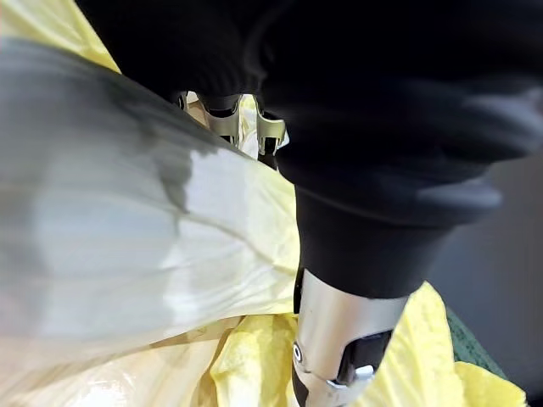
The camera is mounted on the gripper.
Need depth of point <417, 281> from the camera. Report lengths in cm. 7
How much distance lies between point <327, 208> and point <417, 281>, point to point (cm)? 3
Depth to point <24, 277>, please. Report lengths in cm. 10
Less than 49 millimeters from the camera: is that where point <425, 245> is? no
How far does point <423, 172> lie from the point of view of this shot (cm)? 5
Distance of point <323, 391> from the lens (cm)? 8
